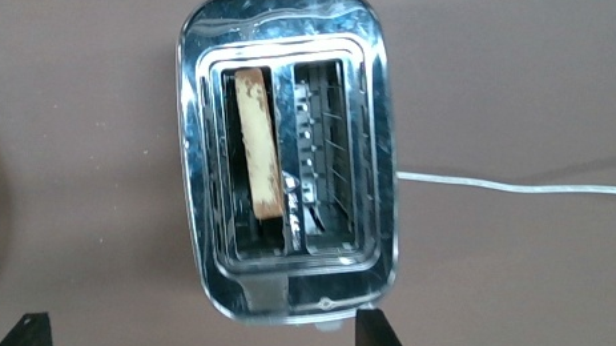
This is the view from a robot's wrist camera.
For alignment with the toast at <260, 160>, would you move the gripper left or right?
right
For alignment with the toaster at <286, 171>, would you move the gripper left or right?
right
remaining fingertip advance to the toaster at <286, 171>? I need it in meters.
about 0.213 m
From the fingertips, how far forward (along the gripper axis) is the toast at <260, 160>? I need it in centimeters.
about 20.5 cm
